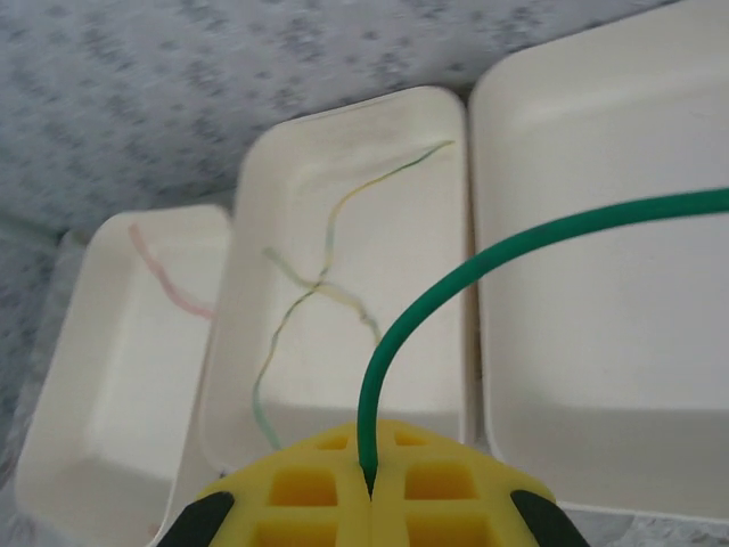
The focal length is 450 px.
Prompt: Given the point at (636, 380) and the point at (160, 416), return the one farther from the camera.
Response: The point at (160, 416) sits farther back.

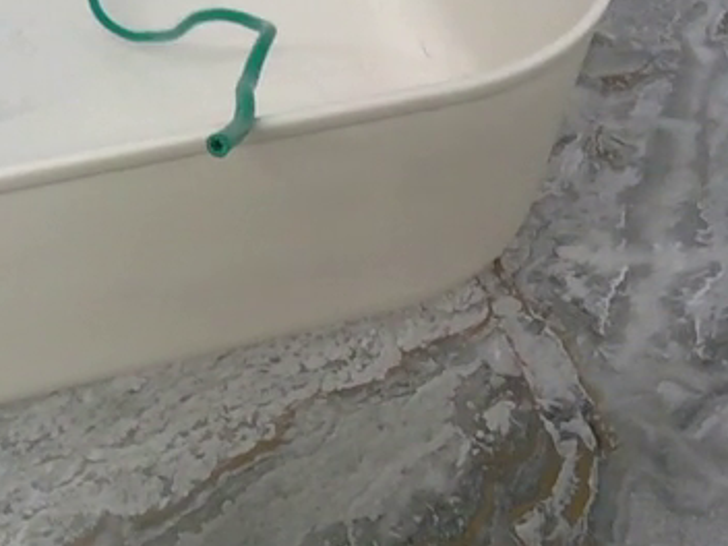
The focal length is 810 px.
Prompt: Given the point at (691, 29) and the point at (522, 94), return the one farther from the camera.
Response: The point at (691, 29) sits farther back.

